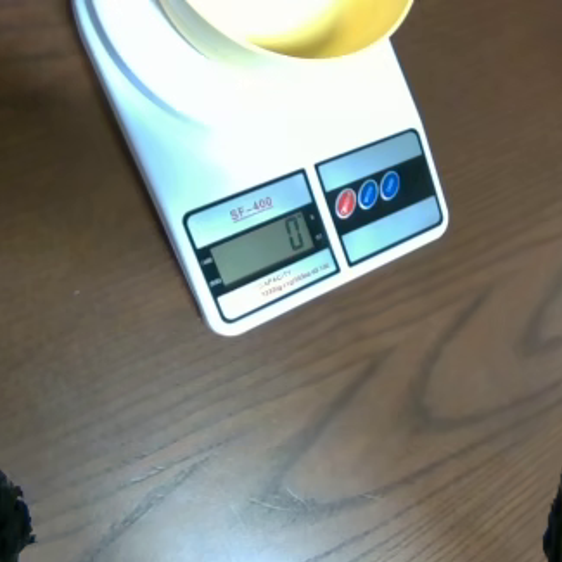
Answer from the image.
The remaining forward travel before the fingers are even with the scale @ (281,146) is 8.3 inches.
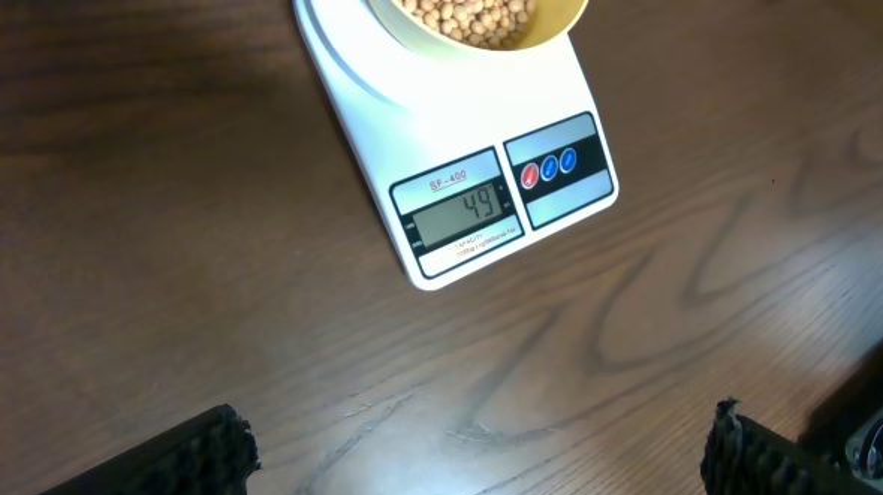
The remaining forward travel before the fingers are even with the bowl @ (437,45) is 6.5 inches.
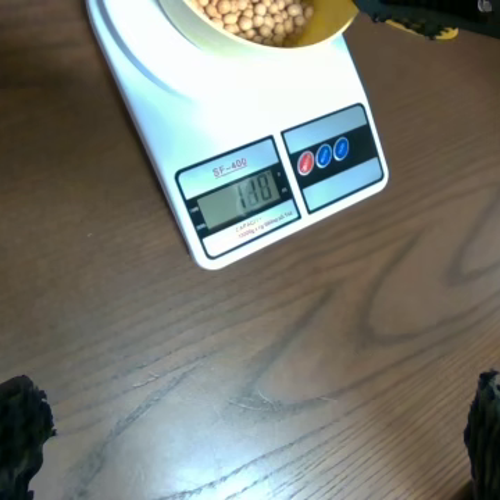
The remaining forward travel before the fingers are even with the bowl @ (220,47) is 6.9 inches.
